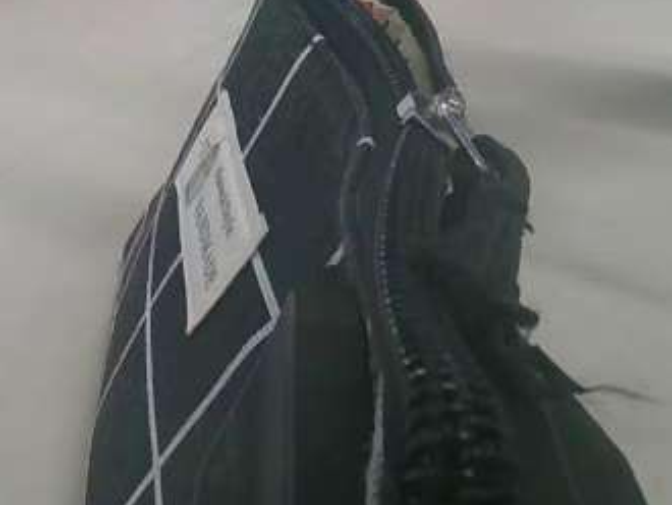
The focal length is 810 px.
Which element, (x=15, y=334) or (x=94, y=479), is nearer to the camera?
(x=94, y=479)

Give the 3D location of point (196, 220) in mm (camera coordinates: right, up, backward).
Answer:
(-30, 7, -173)

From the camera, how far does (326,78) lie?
0.135 m

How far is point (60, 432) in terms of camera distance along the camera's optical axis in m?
0.201

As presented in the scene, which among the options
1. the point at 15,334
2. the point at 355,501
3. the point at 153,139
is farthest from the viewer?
the point at 153,139

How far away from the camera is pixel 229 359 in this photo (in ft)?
0.426

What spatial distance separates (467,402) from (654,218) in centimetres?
22.5

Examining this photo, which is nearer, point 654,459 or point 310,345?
point 310,345

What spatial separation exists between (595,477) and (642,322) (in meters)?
0.166

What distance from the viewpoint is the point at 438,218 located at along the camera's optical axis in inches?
3.49

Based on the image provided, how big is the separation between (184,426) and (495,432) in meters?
0.085

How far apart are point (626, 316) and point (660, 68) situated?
0.203 meters

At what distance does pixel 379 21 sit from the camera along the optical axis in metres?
0.135

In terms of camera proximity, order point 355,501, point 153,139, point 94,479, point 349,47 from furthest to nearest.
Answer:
1. point 153,139
2. point 94,479
3. point 349,47
4. point 355,501

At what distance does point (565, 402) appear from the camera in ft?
0.242

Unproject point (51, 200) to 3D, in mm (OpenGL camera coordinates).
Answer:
(-111, 21, -309)

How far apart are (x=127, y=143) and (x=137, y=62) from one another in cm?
10.9

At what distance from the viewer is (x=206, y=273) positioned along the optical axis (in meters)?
0.156

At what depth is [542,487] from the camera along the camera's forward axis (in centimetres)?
6.4

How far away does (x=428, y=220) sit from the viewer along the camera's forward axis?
3.42 inches

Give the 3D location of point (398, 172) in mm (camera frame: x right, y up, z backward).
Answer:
(7, 9, -93)

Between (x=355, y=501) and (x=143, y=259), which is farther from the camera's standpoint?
(x=143, y=259)
